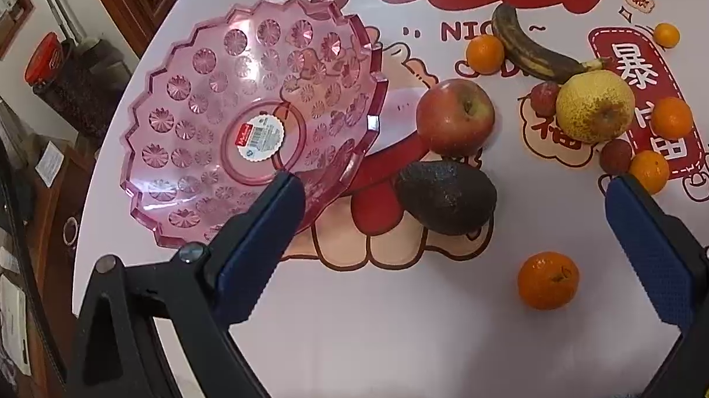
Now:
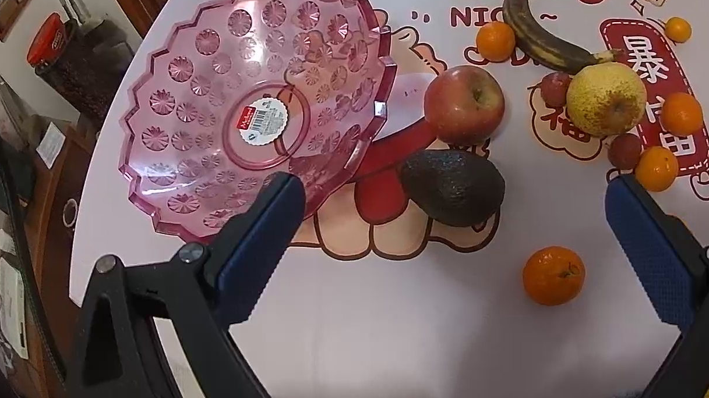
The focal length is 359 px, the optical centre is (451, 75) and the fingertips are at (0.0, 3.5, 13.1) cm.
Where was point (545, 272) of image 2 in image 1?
[538, 276]
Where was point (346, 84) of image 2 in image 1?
[340, 100]
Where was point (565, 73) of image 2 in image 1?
[554, 82]
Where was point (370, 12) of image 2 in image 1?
[362, 29]
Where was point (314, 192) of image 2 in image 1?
[311, 204]
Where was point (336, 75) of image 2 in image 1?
[330, 92]
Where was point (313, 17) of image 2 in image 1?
[307, 35]
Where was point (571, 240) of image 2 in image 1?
[564, 244]
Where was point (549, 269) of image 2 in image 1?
[542, 273]
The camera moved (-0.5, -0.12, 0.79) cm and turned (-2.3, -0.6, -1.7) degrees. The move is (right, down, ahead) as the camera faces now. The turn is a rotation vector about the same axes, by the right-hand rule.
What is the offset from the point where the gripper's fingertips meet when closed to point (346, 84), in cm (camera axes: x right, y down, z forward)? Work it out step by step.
In image 1: (340, 100)
Lens distortion: small
Corrected for the turn = (340, 100) rotated by (2.3, 0.6, 1.7) degrees = (344, 82)
Parallax in x = 344 - 346 = -2 px, too small to triangulate
Estimated depth ≈ 31.1 cm
Right of the camera ≈ -9.4 cm
Down from the camera ≈ 0.7 cm
Offset = (right, down, depth) - fingertips = (-9.4, 0.7, 31.1) - (0.0, 3.5, 13.1) = (-9.4, -2.8, 18.0) cm
Between the fingers? no
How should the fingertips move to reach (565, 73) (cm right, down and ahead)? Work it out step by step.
In image 1: (554, 82)
Lens distortion: small
Corrected for the turn = (554, 82) rotated by (2.3, 0.6, 1.7) degrees = (558, 71)
Parallax in x = 558 - 565 = -7 px, too small to triangulate
Estimated depth ≈ 32.3 cm
Right of the camera ≈ 10.7 cm
Down from the camera ≈ -0.3 cm
Offset = (right, down, depth) - fingertips = (10.7, -0.3, 32.3) - (0.0, 3.5, 13.1) = (10.7, -3.8, 19.2) cm
Between the fingers? no
